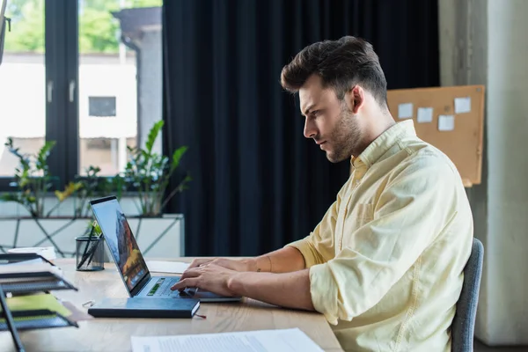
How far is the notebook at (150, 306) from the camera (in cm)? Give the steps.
Edge pixels: (88, 308), (198, 308)
Real size ≈ 21.8 cm
Apparent size = 198 - 88 = 110 px
Focal length ≈ 610 px
Distance from the camera = focal length × real size / apparent size = 610 × 21.8 / 110 = 120.9 cm
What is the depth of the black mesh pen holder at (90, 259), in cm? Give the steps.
Edge pixels: (87, 236), (87, 271)
Real size ≈ 10.1 cm
Apparent size = 271 - 236 = 35 px
Distance from the camera = focal length × real size / apparent size = 610 × 10.1 / 35 = 176.0 cm
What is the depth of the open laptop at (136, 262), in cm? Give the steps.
Edge pixels: (92, 200), (218, 301)
Real size ≈ 37.5 cm
Apparent size = √((218 - 92)² + (301 - 200)²) = 161 px
Distance from the camera = focal length × real size / apparent size = 610 × 37.5 / 161 = 142.1 cm
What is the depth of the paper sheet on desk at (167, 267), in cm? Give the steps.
Edge pixels: (146, 263), (189, 265)
Real size ≈ 12.5 cm
Apparent size = √((189 - 146)² + (265 - 263)²) = 43 px
Distance from the camera = focal length × real size / apparent size = 610 × 12.5 / 43 = 177.3 cm
